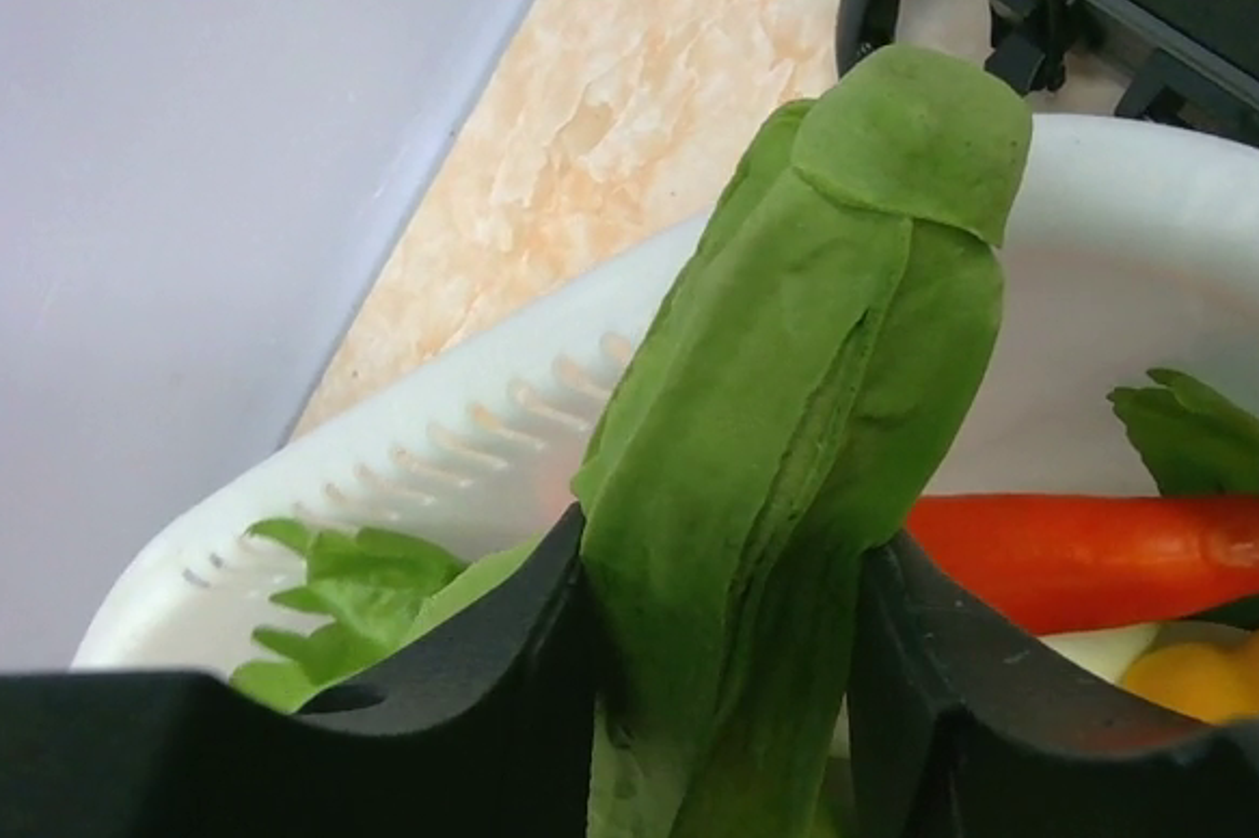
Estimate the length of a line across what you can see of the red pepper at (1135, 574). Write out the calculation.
Physical size ≈ 2.3 cm
Opposite edges: (1135, 497), (1135, 623)
Apparent size = 623 - 497 = 126 px
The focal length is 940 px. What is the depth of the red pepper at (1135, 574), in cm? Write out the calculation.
Depth = focal length · physical size / apparent size = 940 · 2.3 / 126 = 17.2 cm
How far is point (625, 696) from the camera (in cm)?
11.6
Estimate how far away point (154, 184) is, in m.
0.405
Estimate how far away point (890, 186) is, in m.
0.101
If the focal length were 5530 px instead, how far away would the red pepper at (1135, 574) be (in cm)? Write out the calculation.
Depth = focal length · physical size / apparent size = 5530 · 2.3 / 126 = 100.9 cm
